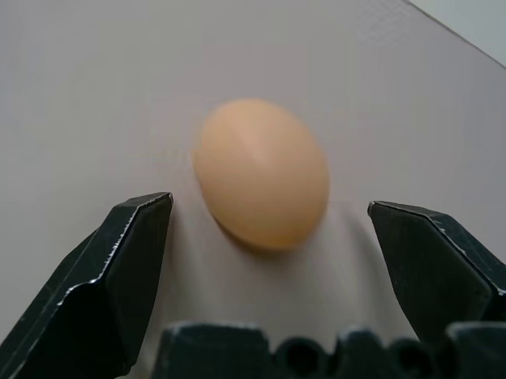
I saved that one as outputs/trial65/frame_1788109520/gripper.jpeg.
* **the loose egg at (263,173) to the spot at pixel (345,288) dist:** 50 mm
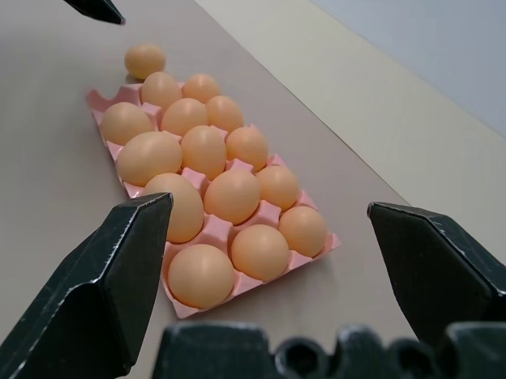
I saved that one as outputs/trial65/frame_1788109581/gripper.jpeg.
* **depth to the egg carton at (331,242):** 264 mm
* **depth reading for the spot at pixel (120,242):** 64 mm
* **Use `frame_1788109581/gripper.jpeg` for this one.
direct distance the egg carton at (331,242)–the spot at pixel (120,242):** 222 mm
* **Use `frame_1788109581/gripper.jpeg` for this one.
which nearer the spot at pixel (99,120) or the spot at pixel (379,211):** The spot at pixel (379,211)
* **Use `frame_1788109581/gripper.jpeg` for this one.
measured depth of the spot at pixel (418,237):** 75 mm
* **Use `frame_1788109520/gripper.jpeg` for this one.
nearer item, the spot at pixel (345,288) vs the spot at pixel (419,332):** The spot at pixel (419,332)
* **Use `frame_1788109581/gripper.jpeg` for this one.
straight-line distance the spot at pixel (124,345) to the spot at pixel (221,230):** 165 mm
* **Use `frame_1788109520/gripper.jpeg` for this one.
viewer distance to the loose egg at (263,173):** 99 mm
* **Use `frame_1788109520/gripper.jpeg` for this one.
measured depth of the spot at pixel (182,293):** 96 mm
